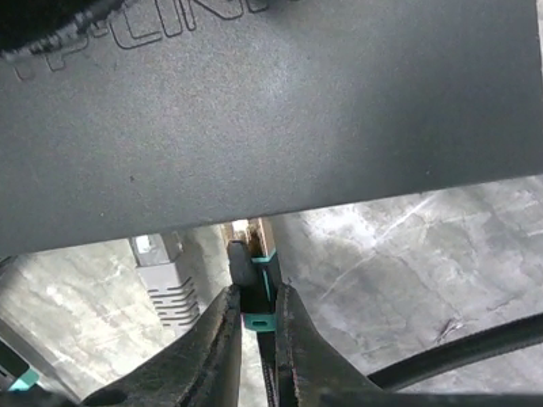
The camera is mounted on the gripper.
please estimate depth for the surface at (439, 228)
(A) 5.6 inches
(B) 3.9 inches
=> A
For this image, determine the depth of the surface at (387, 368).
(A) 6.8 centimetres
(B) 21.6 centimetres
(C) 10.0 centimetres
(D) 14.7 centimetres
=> D
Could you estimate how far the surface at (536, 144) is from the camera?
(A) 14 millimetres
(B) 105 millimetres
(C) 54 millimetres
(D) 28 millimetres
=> B
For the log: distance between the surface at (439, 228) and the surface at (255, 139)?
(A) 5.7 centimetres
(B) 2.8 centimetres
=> A
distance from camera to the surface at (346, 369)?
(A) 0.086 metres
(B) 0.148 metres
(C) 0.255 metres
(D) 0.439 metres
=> A
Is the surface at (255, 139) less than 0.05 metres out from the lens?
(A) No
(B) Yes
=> A
